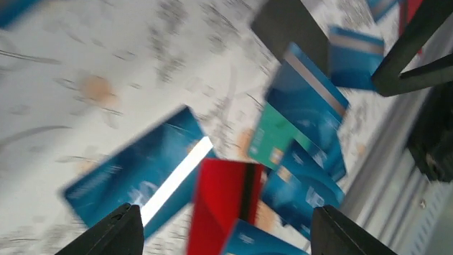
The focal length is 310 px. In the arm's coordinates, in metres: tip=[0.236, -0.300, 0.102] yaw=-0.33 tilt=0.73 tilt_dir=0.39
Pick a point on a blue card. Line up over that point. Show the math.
Blue card: pixel (139, 172)
Where the gripper would land: (134, 174)
Error right in the image ≈ 0.002 m
Error up in the image ≈ 0.000 m
Image right, in the arm's axes = (cos(yaw), sin(yaw)) = (cos(-0.33), sin(-0.33)) = (0.946, -0.324)
Image up, in the arm's axes = (-sin(yaw), cos(yaw)) = (0.324, 0.946)
Move = error right * image right + error up * image up = 0.002 * (0.946, -0.324) + 0.000 * (0.324, 0.946) = (0.002, -0.001) m
Goal = tip + move = (0.236, -0.300) + (0.002, -0.001) = (0.238, -0.301) m
Length of the move = sqrt(0.002^2 + (-0.001)^2) = 0.002 m
Already lined up (within 0.02 m)? 0.002 < 0.02, so yes
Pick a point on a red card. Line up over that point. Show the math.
Red card: pixel (222, 204)
Where the gripper would land: (134, 174)
Error right in the image ≈ 0.058 m
Error up in the image ≈ -0.028 m
Image right, in the arm's axes = (cos(yaw), sin(yaw)) = (cos(-0.33), sin(-0.33)) = (0.946, -0.324)
Image up, in the arm's axes = (-sin(yaw), cos(yaw)) = (0.324, 0.946)
Move = error right * image right + error up * image up = 0.058 * (0.946, -0.324) + (-0.028) * (0.324, 0.946) = (0.046, -0.045) m
Goal = tip + move = (0.236, -0.300) + (0.046, -0.045) = (0.282, -0.345) m
Length of the move = sqrt(0.046^2 + (-0.045)^2) = 0.064 m
Already lined up (within 0.02 m)? 0.064 >= 0.02, so no
